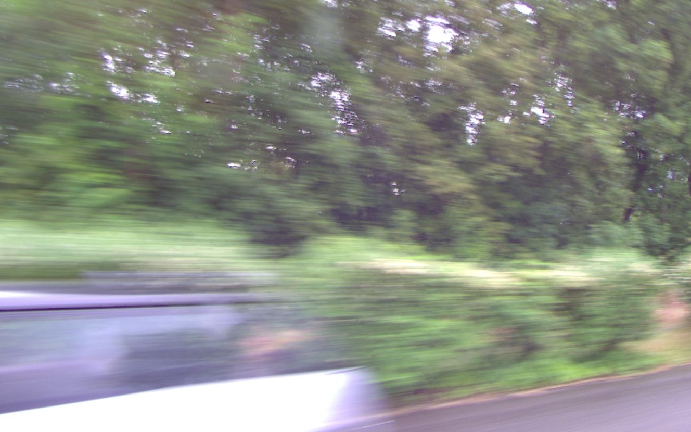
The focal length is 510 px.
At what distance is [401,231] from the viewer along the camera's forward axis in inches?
646

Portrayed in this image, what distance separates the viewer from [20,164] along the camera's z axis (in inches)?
389

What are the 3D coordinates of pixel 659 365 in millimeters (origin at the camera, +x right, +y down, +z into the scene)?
(4772, 2178, 7467)

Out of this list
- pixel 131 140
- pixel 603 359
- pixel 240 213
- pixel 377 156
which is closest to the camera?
pixel 603 359

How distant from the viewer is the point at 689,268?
345 inches

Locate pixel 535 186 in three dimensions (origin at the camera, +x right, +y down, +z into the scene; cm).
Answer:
(693, -102, 1851)

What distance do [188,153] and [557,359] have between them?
322 inches

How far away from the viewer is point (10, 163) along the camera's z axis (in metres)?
9.65

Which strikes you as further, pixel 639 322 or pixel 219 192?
pixel 219 192

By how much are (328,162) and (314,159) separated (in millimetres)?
1229

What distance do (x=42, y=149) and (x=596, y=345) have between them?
10393 millimetres

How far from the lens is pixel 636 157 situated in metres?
25.1

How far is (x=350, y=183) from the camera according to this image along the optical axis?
14.2 metres

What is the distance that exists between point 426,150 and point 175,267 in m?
12.0

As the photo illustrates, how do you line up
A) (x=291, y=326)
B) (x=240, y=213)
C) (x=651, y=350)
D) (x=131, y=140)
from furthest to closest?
(x=240, y=213) → (x=131, y=140) → (x=651, y=350) → (x=291, y=326)

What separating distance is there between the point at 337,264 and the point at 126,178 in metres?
7.16

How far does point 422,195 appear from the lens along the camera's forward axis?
51.1 feet

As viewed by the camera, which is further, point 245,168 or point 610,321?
point 245,168

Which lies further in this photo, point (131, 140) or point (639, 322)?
point (131, 140)

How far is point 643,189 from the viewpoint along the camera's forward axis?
81.8 ft

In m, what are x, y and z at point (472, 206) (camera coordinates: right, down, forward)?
(3.74, -0.27, 15.04)

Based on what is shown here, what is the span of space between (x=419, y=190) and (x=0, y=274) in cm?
1292

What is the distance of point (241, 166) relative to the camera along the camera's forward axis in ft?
37.4
